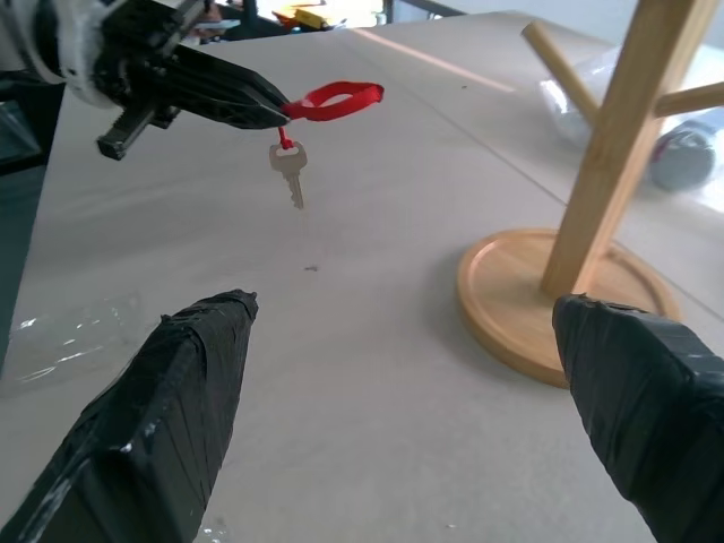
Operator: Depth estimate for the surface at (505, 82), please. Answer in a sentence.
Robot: From where the picture was taken, the surface at (505, 82) is about 57 centimeters away.
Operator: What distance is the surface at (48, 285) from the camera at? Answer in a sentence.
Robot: The camera is separated from the surface at (48, 285) by 28 centimeters.
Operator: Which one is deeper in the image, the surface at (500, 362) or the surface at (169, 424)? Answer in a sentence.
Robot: Of the two, the surface at (169, 424) and the surface at (500, 362), the farther is the surface at (500, 362).
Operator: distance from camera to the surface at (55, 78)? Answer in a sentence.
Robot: The distance between the lens and the surface at (55, 78) is 25 centimeters.
